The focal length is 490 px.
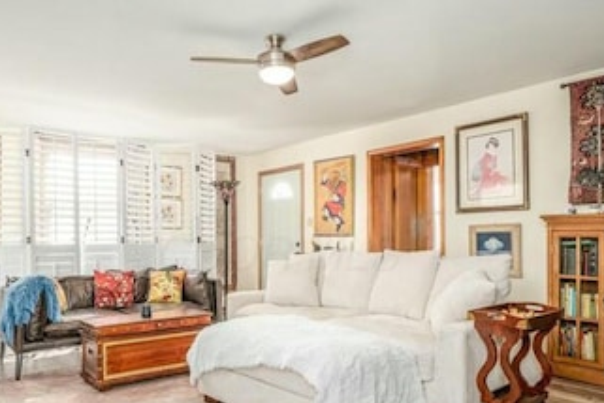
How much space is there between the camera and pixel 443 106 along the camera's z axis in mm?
5251

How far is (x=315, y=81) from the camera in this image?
4319mm

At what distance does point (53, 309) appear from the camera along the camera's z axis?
4.21m

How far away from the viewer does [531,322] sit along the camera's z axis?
9.05ft

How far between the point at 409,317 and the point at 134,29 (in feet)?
9.51

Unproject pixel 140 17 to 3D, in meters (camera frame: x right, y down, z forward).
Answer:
(-0.99, -1.09, 3.06)

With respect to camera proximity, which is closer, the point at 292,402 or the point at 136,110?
the point at 292,402

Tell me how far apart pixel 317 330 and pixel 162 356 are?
1629mm

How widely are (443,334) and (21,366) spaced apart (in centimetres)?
379

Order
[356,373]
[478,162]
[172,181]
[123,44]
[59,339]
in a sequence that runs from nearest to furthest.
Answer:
1. [356,373]
2. [123,44]
3. [59,339]
4. [478,162]
5. [172,181]

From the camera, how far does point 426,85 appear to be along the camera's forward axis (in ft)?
14.8

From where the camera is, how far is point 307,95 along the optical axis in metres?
4.69

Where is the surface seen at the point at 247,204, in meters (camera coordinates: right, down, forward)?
(-0.89, 0.08, 7.83)

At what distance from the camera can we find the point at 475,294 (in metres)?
3.29

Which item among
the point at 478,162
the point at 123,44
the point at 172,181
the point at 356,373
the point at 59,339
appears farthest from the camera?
the point at 172,181

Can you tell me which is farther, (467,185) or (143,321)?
(467,185)

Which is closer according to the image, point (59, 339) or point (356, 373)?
point (356, 373)

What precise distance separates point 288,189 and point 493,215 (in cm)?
305

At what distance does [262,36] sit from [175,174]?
11.4 feet

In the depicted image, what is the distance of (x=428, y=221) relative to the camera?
6380 millimetres

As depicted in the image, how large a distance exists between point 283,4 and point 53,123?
145 inches

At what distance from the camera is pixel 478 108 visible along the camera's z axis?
5.01m

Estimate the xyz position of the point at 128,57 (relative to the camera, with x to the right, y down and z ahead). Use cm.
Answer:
(-127, -103, 365)
